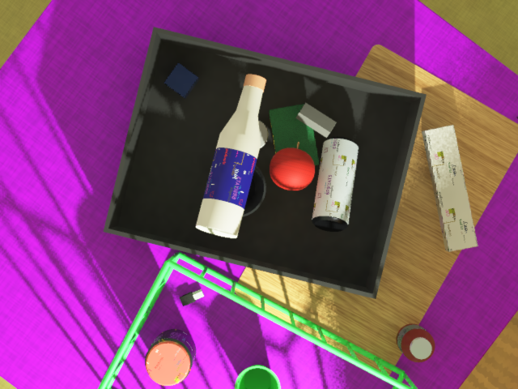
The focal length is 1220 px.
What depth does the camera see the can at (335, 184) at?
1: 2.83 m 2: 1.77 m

2

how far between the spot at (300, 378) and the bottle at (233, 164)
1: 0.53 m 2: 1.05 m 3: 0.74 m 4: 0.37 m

4

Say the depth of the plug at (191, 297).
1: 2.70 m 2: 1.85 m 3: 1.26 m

2

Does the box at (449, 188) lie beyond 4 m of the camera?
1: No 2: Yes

1

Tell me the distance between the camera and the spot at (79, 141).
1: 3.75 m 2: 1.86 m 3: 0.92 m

2

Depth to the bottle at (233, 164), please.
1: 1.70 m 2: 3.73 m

1

